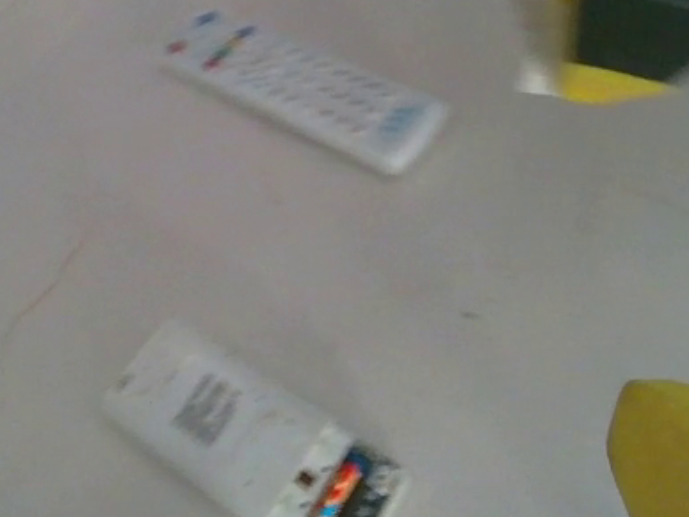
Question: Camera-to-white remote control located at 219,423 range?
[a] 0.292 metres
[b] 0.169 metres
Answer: a

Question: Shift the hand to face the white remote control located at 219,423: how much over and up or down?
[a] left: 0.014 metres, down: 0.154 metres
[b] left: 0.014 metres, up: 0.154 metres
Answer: a

